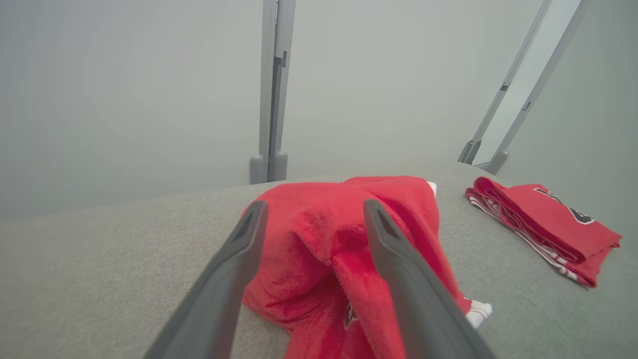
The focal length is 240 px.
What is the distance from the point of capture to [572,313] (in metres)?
0.239

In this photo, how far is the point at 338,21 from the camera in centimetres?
57.5

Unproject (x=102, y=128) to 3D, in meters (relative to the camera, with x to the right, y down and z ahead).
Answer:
(-0.432, -0.126, 0.474)

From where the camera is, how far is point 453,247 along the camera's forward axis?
0.289 m

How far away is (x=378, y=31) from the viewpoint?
633 mm

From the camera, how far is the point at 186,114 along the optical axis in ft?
1.753

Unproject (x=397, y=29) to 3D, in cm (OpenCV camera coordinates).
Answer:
(21.6, -44.3, 65.3)

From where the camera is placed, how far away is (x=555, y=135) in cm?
87.9

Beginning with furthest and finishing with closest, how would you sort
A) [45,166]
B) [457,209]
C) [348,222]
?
[45,166], [457,209], [348,222]

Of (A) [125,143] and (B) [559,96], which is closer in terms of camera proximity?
(A) [125,143]

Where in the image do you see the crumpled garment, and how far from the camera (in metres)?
[324, 240], 0.129 metres

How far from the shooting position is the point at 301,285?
14.6cm

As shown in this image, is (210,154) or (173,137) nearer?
(173,137)

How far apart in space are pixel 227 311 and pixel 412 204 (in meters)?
0.112

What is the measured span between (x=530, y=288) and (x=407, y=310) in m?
0.291

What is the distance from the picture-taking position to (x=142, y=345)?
0.157 meters

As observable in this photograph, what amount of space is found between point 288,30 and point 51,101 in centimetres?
47.7

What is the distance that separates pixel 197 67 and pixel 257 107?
0.154 m
